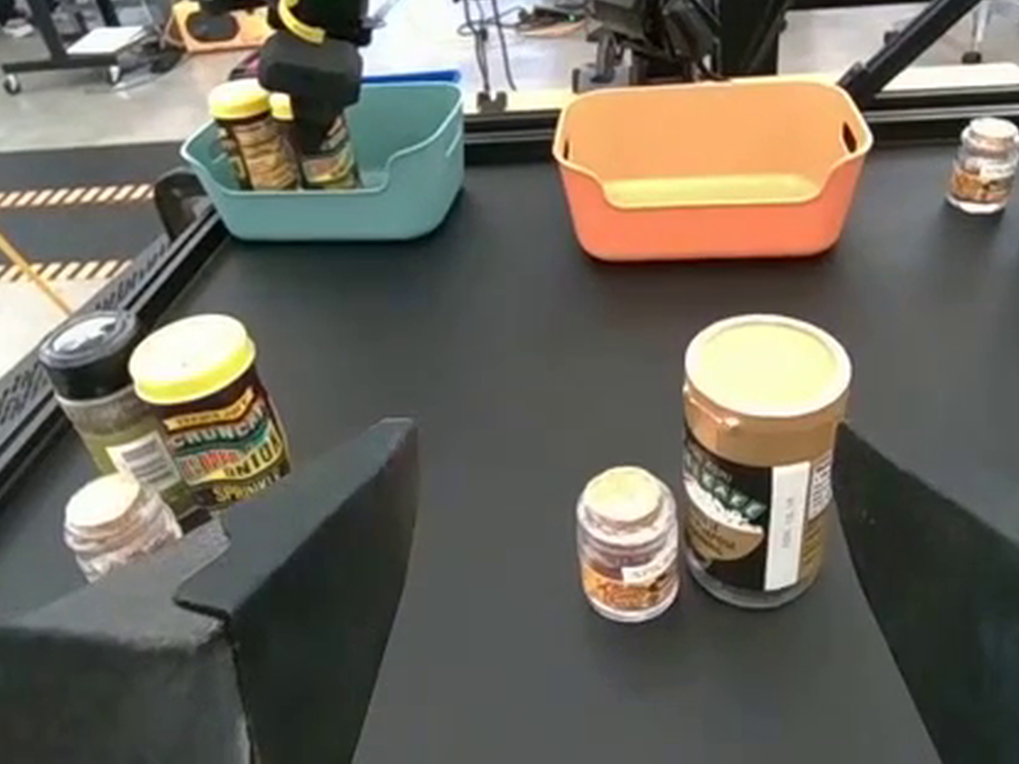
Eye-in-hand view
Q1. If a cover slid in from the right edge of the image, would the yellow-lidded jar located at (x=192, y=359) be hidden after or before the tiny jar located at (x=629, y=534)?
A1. after

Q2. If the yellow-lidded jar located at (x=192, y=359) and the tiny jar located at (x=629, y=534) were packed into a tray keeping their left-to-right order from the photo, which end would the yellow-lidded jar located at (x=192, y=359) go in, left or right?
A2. left

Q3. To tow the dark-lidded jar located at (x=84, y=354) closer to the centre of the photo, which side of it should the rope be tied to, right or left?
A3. right

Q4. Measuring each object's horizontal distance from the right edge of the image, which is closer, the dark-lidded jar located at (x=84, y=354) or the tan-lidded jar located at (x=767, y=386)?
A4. the tan-lidded jar

